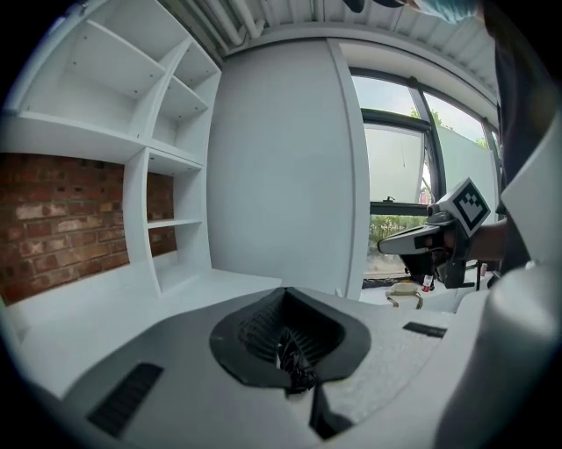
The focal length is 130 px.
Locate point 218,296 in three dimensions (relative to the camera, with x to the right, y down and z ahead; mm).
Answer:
(-224, 255, 405)

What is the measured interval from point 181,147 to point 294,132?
68.7 cm

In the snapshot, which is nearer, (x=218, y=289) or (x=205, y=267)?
(x=218, y=289)

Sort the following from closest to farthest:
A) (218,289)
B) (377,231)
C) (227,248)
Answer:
1. (218,289)
2. (227,248)
3. (377,231)

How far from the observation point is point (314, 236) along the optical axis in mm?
816

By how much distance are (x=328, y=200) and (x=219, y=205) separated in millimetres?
758

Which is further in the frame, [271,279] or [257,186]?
[257,186]

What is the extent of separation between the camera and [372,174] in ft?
3.535

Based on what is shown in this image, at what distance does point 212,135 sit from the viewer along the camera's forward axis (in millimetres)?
883

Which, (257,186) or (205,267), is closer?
(205,267)

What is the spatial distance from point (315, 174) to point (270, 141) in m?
0.385

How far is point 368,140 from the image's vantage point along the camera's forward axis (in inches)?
39.77

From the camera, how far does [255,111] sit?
31.56 inches

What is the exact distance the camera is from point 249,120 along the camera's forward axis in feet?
2.677

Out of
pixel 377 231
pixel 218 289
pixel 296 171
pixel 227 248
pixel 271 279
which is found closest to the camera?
pixel 218 289

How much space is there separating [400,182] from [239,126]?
1.565 metres

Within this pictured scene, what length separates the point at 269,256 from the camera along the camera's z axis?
88.7 cm

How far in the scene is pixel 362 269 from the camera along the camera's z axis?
75.7cm

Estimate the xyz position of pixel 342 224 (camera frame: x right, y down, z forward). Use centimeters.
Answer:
(36.8, 0.4, 77.8)

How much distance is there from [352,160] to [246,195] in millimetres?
725

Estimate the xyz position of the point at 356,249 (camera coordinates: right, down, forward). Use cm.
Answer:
(46.4, 15.7, 75.5)

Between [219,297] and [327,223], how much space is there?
26.98 inches

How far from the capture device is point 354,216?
2.457 feet
